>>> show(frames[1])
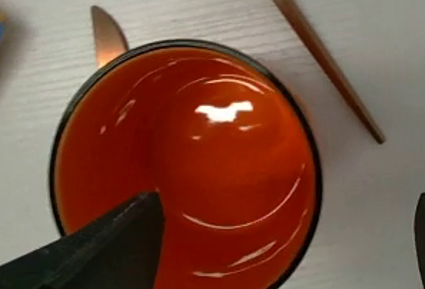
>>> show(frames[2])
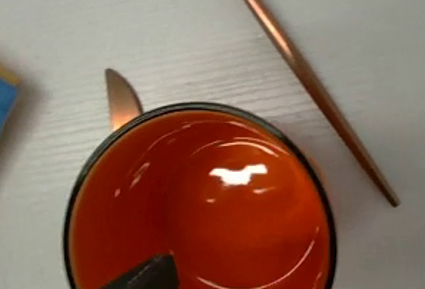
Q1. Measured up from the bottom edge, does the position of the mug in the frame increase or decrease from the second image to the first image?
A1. increase

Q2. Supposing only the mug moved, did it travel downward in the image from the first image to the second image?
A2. yes

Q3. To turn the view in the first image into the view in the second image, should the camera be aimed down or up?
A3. up

